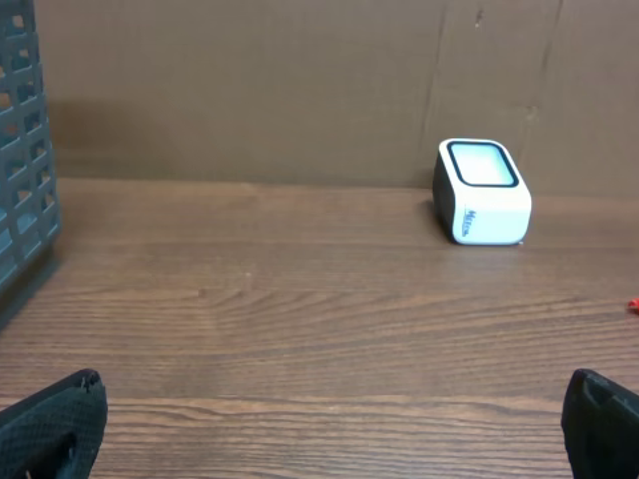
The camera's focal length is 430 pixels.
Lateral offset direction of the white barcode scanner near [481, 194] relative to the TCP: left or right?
Hmm, right.
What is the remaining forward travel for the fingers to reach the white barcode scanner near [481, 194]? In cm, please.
37.9 centimetres along the approach axis.
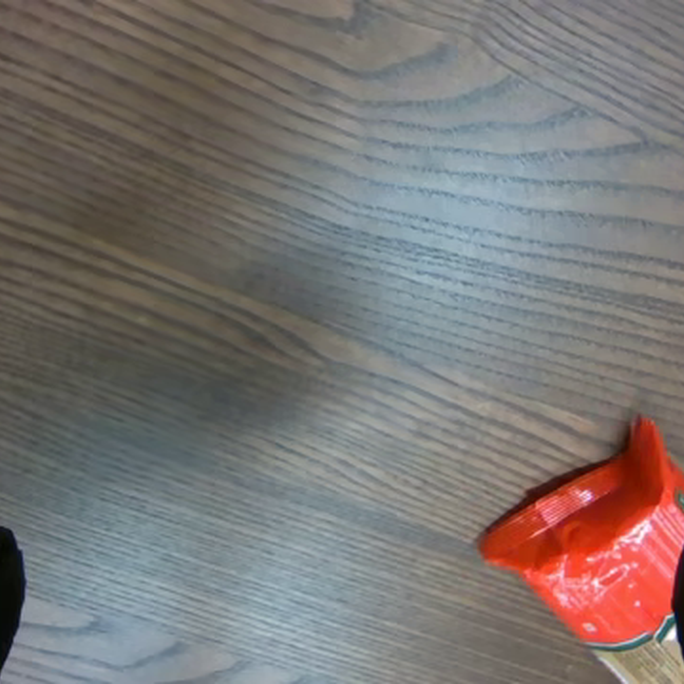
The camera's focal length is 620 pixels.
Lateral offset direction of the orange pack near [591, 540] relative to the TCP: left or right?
Hmm, right.
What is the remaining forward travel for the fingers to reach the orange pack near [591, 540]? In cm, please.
13.1 centimetres along the approach axis.
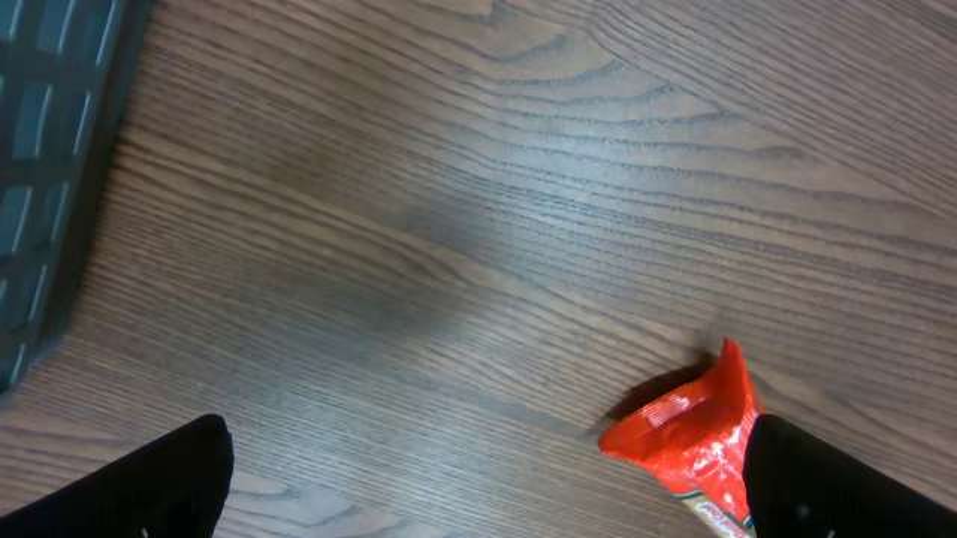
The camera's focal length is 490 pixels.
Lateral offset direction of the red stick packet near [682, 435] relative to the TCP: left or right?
Hmm, right.
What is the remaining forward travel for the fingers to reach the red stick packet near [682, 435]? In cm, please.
13.1 centimetres along the approach axis.
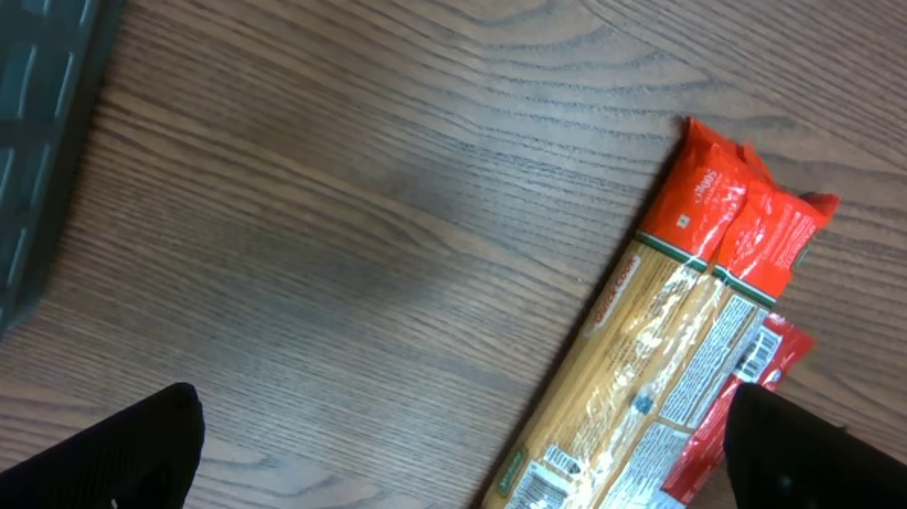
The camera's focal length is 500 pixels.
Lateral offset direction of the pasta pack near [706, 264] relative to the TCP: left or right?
Hmm, right.
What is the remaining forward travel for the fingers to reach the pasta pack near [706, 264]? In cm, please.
14.5 centimetres along the approach axis.
